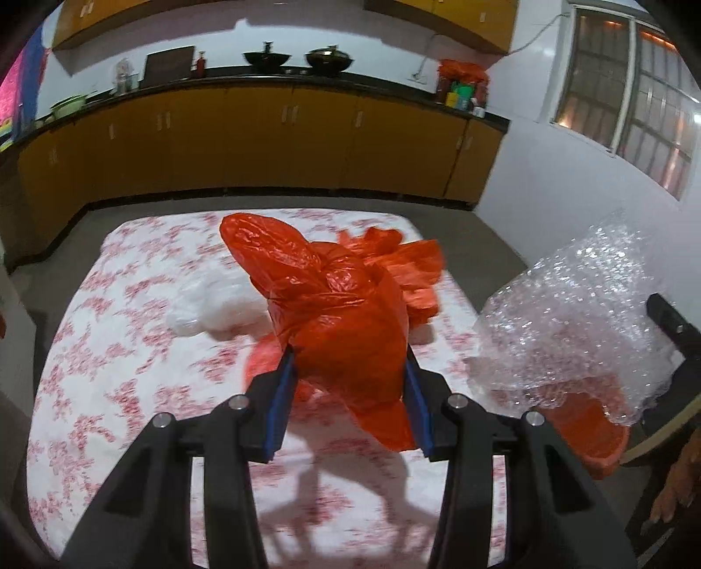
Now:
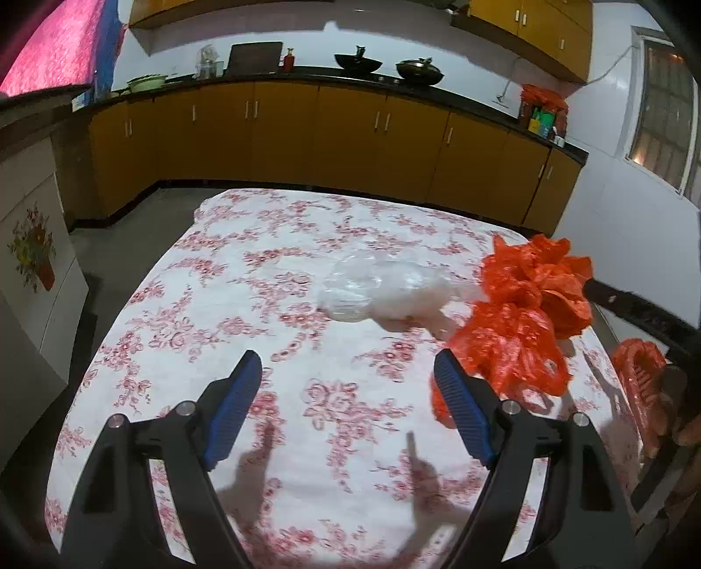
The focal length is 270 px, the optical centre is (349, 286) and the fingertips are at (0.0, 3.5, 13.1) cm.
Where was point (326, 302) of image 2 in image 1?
[171, 323]
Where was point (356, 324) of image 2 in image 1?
[193, 338]
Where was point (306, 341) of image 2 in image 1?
[158, 356]
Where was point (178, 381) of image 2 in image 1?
[85, 397]
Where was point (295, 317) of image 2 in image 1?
[153, 338]
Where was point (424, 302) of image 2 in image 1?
[239, 313]
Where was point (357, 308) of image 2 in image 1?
[191, 325]
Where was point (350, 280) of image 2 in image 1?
[189, 301]
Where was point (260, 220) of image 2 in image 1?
[140, 253]
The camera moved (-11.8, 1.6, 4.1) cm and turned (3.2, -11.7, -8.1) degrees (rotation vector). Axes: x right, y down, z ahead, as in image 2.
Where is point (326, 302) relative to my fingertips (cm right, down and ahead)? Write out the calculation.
In image 1: (171, 323)
Lens distortion: too large to triangulate
Depth ≈ 22.1 cm
Right of the camera = (x − centre x) × depth ÷ focal length = (326 − 349) × 22.1 ÷ 270 = -1.9 cm
Down from the camera = (y − centre y) × depth ÷ focal length = (302 − 286) × 22.1 ÷ 270 = 1.3 cm
From the fingertips = (right, down, depth) − fingertips = (-1.9, 1.3, 22.1) − (0.0, 3.5, 13.1) = (-1.9, -2.2, 9.0) cm
Between the fingers? no
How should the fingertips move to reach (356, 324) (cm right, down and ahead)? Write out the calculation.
In image 1: (193, 338)
Lens distortion: too large to triangulate
Depth ≈ 22.0 cm
Right of the camera = (x − centre x) × depth ÷ focal length = (356 − 349) × 22.0 ÷ 270 = 0.6 cm
Down from the camera = (y − centre y) × depth ÷ focal length = (324 − 286) × 22.0 ÷ 270 = 3.1 cm
From the fingertips = (right, down, depth) − fingertips = (0.6, 3.1, 22.0) − (0.0, 3.5, 13.1) = (0.6, -0.4, 8.9) cm
Between the fingers? no
